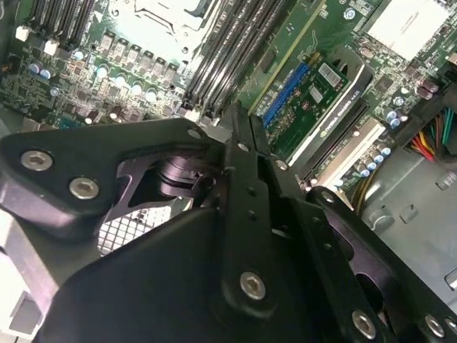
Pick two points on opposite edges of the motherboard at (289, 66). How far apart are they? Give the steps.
True size ≈ 35.1 cm
Edge pixels: (9, 66), (452, 66)
Size in the image = 452 - 9 = 443 px
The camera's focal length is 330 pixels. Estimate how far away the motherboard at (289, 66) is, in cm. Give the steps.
Depth = focal length · true size / size in the image = 330 · 35.1 / 443 = 26.1 cm
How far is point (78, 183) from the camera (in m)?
0.07
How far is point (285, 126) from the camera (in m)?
0.24
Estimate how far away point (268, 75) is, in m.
0.18
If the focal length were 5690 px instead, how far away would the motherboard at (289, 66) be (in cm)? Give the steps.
Depth = focal length · true size / size in the image = 5690 · 35.1 / 443 = 450.8 cm
